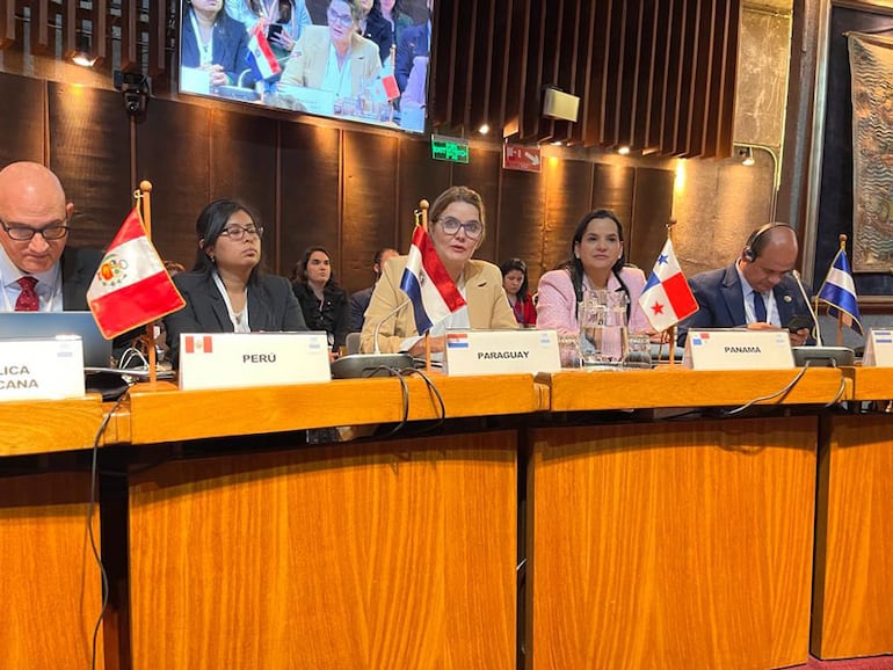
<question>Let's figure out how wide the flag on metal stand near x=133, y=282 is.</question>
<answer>0.6 feet</answer>
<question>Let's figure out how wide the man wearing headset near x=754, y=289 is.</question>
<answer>1.7 feet</answer>
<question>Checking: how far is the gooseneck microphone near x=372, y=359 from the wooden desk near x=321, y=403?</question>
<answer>0.8 feet</answer>
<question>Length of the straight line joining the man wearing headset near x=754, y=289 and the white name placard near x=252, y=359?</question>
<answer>7.9 feet</answer>
